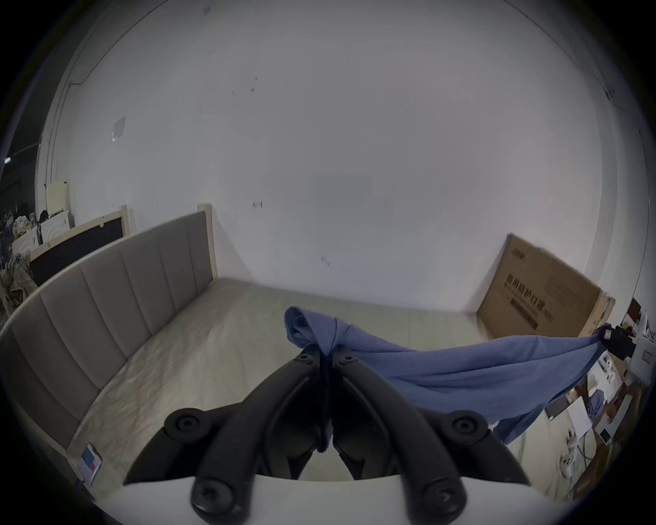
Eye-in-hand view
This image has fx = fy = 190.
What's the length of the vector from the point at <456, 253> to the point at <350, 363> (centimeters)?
Roughly 94.2 centimeters
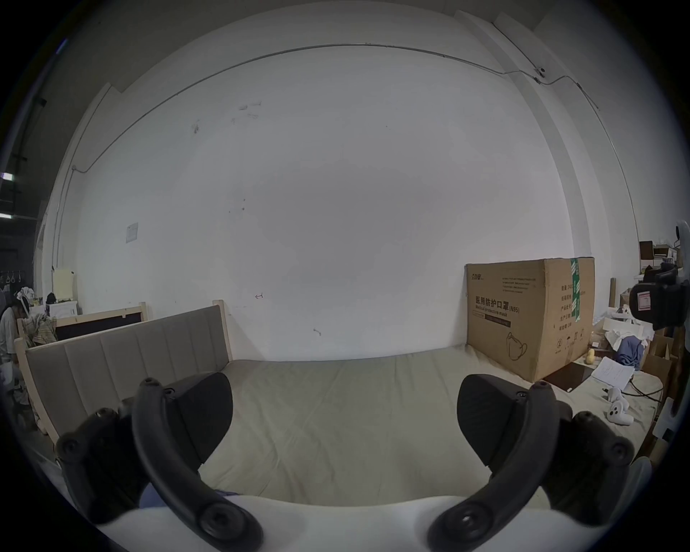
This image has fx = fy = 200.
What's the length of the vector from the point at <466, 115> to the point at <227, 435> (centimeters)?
Roughly 231.4 centimeters
